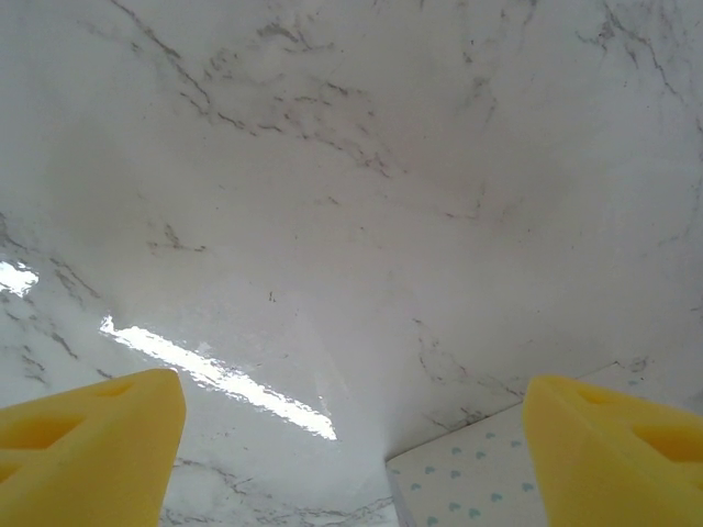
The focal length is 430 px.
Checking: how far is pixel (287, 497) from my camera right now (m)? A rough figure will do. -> It's roughly 0.16 m from the lens.
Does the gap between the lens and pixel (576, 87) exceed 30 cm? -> No
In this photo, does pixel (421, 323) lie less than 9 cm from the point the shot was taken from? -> No
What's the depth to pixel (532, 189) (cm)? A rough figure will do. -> Depth: 15 cm.
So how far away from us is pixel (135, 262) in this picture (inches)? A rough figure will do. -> Around 5 in.
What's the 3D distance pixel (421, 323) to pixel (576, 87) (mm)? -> Close to 93 mm.
